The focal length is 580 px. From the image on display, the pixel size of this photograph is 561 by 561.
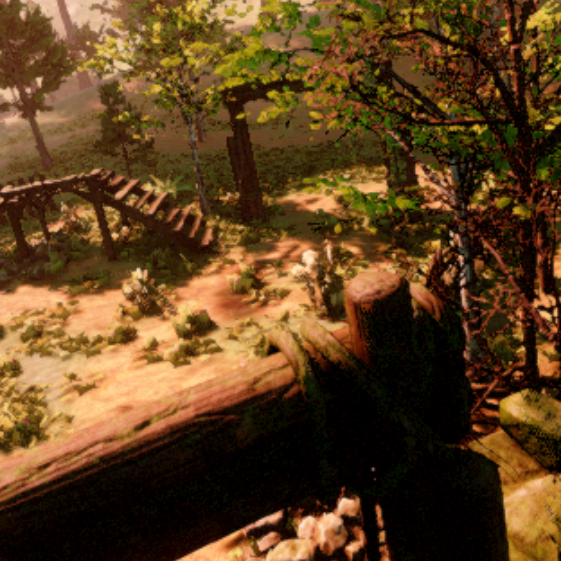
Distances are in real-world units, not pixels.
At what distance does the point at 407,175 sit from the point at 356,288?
1154 centimetres

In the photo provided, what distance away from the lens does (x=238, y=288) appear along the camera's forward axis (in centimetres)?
1114

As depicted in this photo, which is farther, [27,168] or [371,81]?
[27,168]

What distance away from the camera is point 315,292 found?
386 inches

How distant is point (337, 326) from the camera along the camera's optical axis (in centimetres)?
927

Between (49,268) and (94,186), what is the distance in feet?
6.93

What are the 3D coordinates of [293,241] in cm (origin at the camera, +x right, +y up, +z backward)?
(28, 96, -1312)

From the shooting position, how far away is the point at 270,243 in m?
13.2

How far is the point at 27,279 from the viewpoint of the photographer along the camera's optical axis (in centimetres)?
1260

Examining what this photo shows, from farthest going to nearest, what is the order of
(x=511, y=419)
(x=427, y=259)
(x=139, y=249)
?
(x=139, y=249) > (x=427, y=259) > (x=511, y=419)

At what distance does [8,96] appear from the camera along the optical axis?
2013 inches

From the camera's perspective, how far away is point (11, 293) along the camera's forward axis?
12041 millimetres

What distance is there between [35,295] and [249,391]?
37.8 ft

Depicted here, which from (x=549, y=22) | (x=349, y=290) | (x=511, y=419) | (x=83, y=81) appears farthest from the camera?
(x=83, y=81)

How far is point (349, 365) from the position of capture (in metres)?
1.58

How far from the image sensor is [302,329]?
1720 millimetres

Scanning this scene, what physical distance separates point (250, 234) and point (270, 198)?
7.06 ft

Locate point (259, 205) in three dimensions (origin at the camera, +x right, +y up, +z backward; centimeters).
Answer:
(-54, 192, -1413)

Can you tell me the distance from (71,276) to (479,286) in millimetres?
8369

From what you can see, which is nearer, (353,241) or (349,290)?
(349,290)

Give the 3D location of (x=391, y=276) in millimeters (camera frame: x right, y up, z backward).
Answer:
(289, 24, -1573)

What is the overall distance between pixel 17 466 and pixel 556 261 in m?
10.3
